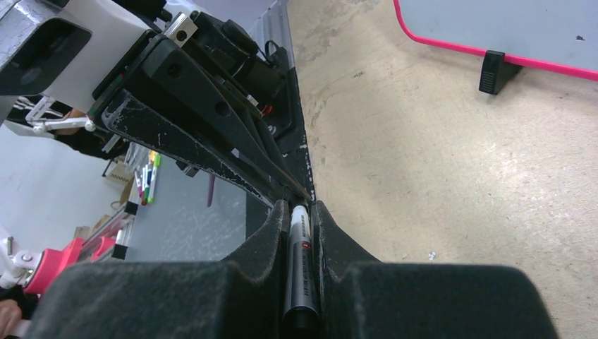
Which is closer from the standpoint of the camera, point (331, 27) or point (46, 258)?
point (331, 27)

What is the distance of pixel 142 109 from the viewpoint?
0.16 metres

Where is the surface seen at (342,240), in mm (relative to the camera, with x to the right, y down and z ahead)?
(13, 24, 108)

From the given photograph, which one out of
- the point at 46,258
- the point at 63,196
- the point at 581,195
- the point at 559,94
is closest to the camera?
the point at 581,195

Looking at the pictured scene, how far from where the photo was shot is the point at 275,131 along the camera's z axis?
433mm

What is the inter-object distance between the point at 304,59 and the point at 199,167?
344mm

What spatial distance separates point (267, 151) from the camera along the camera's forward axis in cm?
22.3

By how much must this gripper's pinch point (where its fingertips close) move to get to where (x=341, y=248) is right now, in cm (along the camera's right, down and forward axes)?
(1.4, -0.2, -4.8)

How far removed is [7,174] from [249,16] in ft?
8.49

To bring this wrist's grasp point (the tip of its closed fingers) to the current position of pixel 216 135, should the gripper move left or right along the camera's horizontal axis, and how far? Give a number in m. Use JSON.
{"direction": "left", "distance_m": 0.053}

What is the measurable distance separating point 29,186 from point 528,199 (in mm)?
3033

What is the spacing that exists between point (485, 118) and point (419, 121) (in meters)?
0.06

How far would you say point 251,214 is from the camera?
39.5 centimetres

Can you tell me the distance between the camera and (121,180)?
2.81m

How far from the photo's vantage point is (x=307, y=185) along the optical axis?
0.35 metres

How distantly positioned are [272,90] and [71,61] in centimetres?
31.9

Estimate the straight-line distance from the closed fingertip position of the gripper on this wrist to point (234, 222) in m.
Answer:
0.28

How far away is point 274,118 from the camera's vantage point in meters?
0.45

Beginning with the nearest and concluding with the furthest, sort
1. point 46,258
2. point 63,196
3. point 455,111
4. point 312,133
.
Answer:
point 455,111 → point 312,133 → point 46,258 → point 63,196

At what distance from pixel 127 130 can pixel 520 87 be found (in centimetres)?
27.2

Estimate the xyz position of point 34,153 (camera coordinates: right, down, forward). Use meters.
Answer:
(-2.143, -0.160, 2.401)

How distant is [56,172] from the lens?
245.1 centimetres

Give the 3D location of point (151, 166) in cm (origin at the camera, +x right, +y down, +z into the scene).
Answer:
(-37.5, -1.8, 74.7)

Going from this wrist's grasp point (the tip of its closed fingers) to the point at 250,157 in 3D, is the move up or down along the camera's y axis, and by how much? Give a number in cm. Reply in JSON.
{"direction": "up", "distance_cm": 3.6}

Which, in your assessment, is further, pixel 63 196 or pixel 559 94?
pixel 63 196

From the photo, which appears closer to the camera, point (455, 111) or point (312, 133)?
point (455, 111)

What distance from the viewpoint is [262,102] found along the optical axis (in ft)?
1.51
